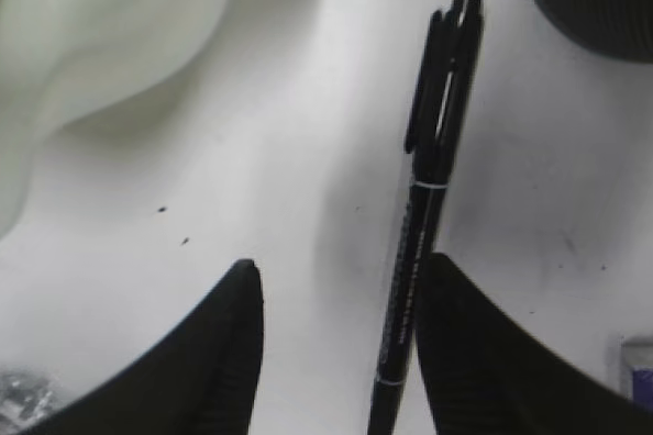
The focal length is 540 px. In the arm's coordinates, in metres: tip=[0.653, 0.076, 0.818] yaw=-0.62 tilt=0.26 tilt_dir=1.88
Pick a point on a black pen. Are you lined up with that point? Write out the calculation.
Black pen: pixel (455, 33)
Spot straight below the gripper: (368, 232)
Offset right in the picture ≈ 0.023 m
Offset up in the picture ≈ 0.058 m
Picture right, in the arm's axes = (cos(yaw), sin(yaw)) = (cos(-0.62), sin(-0.62)) = (0.814, -0.581)
Picture up, in the arm's axes = (-sin(yaw), cos(yaw)) = (0.581, 0.814)
Move = offset right × picture right + offset up × picture up = 0.023 × (0.814, -0.581) + 0.058 × (0.581, 0.814) = (0.052, 0.034) m
Goal = tip + move = (0.653, 0.076) + (0.052, 0.034) = (0.705, 0.110) m
Length of the move = √(0.052² + 0.034²) = 0.062 m
Lined up (within 0.02 m)? 0.062 ≥ 0.02, so no
